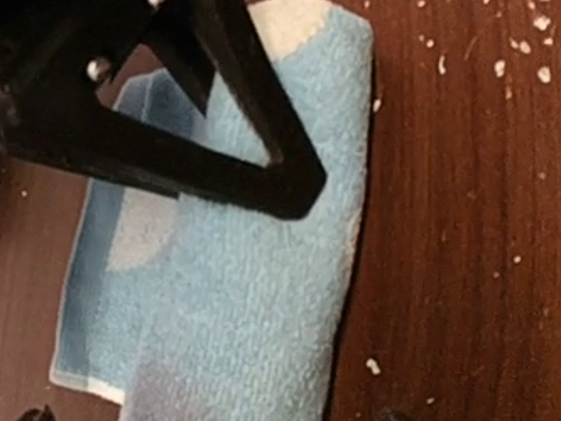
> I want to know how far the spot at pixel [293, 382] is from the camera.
13.5 cm
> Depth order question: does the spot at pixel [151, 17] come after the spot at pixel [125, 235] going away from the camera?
no
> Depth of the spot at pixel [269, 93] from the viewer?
13.3 cm
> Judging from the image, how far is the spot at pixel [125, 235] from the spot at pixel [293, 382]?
9.2 cm
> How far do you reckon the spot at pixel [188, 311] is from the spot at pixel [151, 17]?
7.1 cm
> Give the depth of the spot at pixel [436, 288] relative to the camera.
14.4 cm
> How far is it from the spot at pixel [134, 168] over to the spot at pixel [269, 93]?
3.8 cm
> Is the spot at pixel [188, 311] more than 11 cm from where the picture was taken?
yes
